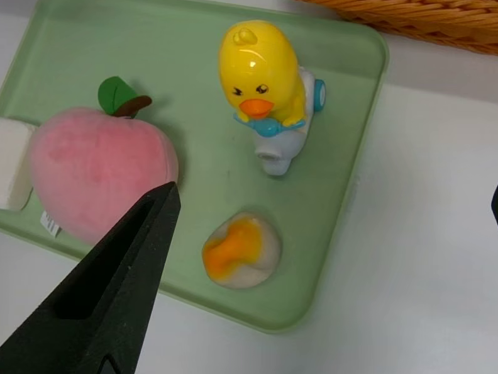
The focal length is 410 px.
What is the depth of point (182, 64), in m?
0.398
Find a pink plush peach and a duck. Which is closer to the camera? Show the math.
Pink plush peach: pixel (102, 157), depth ≈ 29.5 cm
Duck: pixel (258, 63), depth ≈ 24.7 cm
Comparison: 24.7 < 29.5
Answer: duck
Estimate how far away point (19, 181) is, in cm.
38.7
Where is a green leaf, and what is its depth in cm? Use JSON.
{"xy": [116, 92], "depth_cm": 35.0}
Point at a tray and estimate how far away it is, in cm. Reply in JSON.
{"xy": [104, 32], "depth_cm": 42.8}
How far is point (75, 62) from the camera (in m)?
0.428
